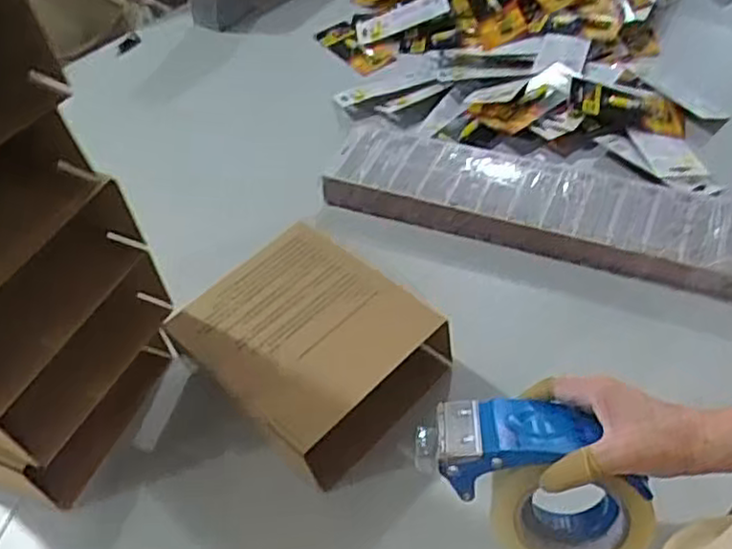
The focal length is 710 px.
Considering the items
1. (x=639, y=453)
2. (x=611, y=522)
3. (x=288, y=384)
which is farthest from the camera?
(x=288, y=384)

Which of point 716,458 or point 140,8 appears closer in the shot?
point 716,458

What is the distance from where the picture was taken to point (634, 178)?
842 mm

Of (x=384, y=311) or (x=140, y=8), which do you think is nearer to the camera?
(x=384, y=311)

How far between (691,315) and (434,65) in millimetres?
549

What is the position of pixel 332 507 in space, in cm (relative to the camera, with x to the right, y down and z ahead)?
(-3.1, 21.6, 65.8)

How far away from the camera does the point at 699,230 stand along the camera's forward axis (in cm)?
76.9

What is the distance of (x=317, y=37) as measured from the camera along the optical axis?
119.3cm

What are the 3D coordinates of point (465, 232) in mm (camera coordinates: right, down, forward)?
(123, -51, 874)

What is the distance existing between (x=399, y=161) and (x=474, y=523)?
445 mm

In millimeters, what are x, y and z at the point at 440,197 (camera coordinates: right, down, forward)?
(89, -92, 846)

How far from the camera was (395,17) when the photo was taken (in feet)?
3.79

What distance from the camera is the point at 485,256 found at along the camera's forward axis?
85.9 centimetres

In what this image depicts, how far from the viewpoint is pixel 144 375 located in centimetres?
79.5

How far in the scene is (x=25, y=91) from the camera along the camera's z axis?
0.50 meters

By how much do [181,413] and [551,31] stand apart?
761mm

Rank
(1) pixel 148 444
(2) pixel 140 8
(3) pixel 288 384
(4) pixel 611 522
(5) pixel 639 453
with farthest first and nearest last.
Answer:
(2) pixel 140 8
(1) pixel 148 444
(3) pixel 288 384
(4) pixel 611 522
(5) pixel 639 453

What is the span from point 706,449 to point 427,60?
0.77 m

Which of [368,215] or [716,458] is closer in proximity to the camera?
[716,458]

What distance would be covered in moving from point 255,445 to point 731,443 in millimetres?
420

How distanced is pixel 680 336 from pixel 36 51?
66.0cm

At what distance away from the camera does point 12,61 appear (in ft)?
1.57

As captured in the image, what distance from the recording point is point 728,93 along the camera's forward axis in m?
1.08
